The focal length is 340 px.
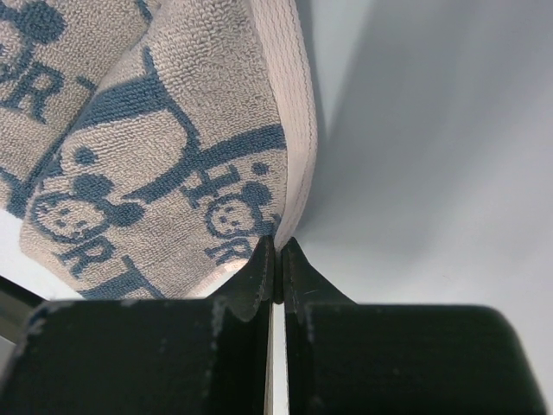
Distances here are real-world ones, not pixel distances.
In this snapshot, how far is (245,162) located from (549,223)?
0.132m

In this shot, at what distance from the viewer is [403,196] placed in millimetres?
148

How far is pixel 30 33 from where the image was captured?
139 millimetres

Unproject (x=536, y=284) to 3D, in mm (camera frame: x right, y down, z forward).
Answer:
(120, 36, 151)

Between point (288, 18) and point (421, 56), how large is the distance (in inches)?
1.95

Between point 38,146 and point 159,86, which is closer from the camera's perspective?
point 159,86

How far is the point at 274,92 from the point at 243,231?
70mm

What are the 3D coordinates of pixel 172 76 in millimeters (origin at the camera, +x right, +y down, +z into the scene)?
(-42, -52, 132)

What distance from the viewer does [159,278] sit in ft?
0.631

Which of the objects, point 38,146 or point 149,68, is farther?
point 38,146

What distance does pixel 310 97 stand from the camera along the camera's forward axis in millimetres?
136

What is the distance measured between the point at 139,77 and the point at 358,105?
0.089 m

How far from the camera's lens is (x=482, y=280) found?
0.518 feet

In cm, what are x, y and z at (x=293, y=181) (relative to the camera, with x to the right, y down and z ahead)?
(0.7, -1.2, 15.5)

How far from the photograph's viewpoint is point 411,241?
15.9 cm

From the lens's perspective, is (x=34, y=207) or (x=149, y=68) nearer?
(x=149, y=68)

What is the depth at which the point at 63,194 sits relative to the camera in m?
0.164

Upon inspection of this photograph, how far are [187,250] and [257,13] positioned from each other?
122 mm

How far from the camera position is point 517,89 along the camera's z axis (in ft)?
0.375

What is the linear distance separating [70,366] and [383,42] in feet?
0.424

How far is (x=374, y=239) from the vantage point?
0.542 feet
